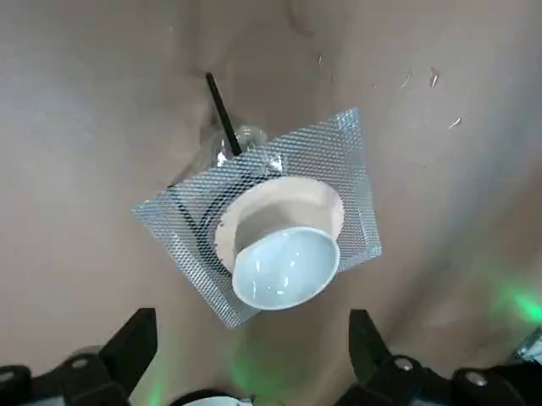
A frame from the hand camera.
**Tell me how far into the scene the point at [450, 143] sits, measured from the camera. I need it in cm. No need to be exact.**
Its depth is about 39 centimeters.

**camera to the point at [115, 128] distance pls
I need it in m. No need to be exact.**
The point at [115, 128] sits about 0.26 meters away.

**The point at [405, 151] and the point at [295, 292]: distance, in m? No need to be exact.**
About 0.24 meters apart.

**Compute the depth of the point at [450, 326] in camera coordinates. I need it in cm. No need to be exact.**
I'd say 70 centimeters.

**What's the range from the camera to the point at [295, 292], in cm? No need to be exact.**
It's about 21 centimeters away.

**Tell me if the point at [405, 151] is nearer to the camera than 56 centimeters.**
Yep

